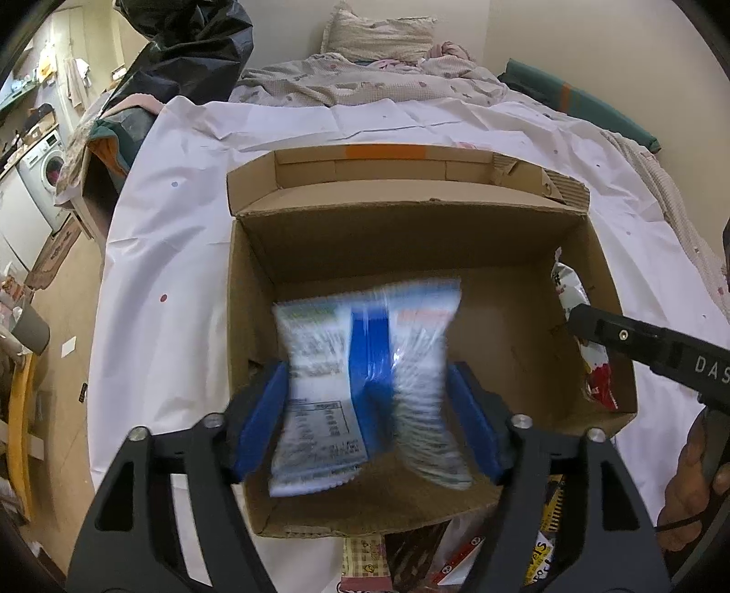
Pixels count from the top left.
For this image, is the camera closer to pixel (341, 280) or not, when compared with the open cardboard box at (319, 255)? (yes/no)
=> no
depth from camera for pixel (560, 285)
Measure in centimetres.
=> 14.0 centimetres
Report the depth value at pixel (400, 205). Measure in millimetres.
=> 166 millimetres
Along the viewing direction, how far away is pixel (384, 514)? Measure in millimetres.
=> 121 millimetres
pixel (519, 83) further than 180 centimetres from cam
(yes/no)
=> no
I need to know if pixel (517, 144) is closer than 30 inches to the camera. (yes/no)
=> yes
